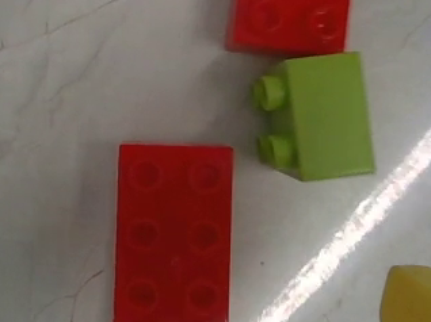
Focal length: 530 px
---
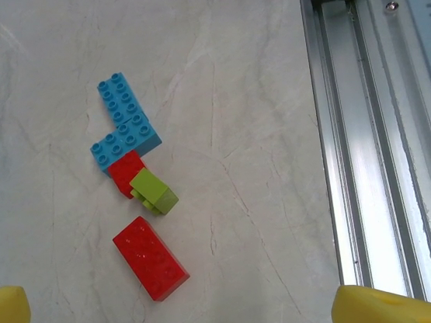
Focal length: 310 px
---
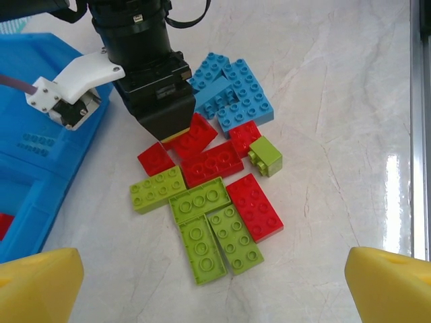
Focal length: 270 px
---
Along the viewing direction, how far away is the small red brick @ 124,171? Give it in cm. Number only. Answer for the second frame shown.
28
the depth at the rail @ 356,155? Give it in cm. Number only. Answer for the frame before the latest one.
25
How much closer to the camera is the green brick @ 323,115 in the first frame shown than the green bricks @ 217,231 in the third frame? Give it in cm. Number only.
14
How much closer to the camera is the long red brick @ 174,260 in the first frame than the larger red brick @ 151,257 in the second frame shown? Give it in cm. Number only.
10
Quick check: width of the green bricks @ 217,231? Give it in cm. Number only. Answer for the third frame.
3
